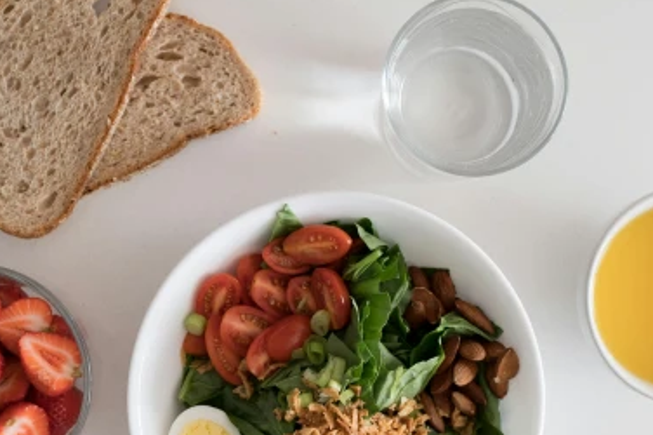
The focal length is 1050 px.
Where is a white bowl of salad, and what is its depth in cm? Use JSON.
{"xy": [337, 401], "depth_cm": 51.4}
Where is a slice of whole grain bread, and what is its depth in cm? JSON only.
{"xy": [54, 80], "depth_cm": 57.6}
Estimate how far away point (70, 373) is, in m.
0.560
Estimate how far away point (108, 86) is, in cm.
57.0
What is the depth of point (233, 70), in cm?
57.6
